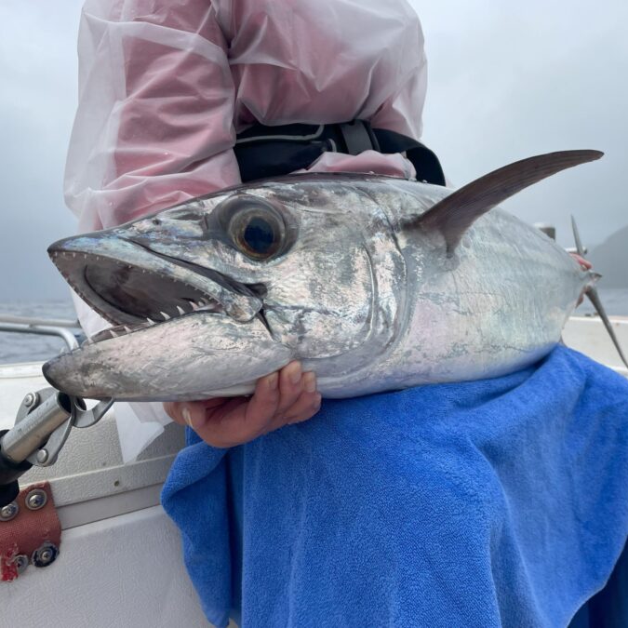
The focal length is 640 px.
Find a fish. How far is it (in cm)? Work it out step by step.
Location: (322, 289)
Edges: (43, 368), (592, 271)
Apparent span = √((592 − 43)² + (368 − 271)²) = 558 px
True span ≈ 48.8 cm
Distance from the camera = focal length × true span ÷ apparent span = 640 × 48.8 ÷ 558 = 56.0 cm
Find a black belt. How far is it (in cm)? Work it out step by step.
Location: (319, 140)
Edges: (233, 146), (438, 159)
Apparent span = √((438 − 233)² + (159 − 146)²) = 205 px
True span ≈ 25.9 cm
Distance from the camera = focal length × true span ÷ apparent span = 640 × 25.9 ÷ 205 = 80.9 cm
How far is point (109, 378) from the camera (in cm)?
47.0
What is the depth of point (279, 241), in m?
0.546
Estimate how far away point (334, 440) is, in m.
0.597
